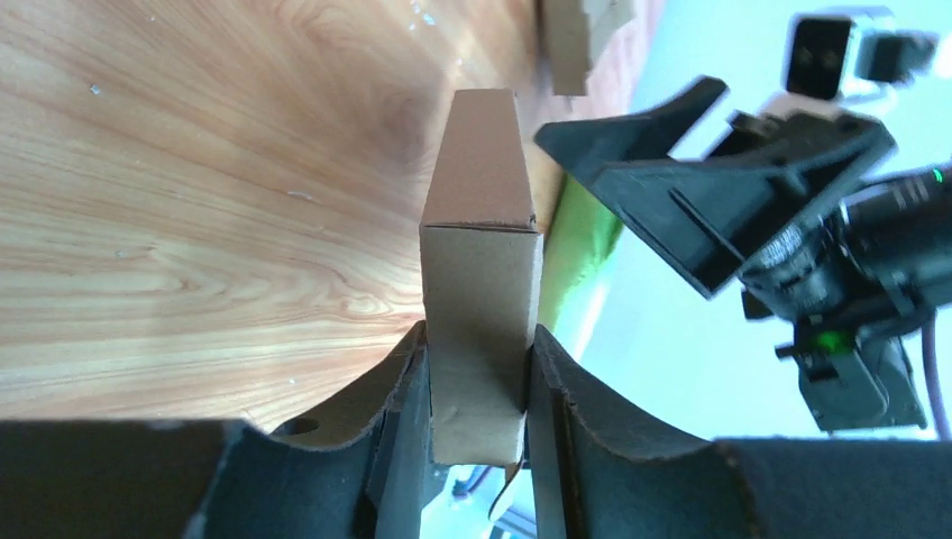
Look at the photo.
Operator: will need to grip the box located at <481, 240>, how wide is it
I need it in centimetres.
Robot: 2.6 cm
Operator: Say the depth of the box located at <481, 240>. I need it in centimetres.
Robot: 10.5 cm
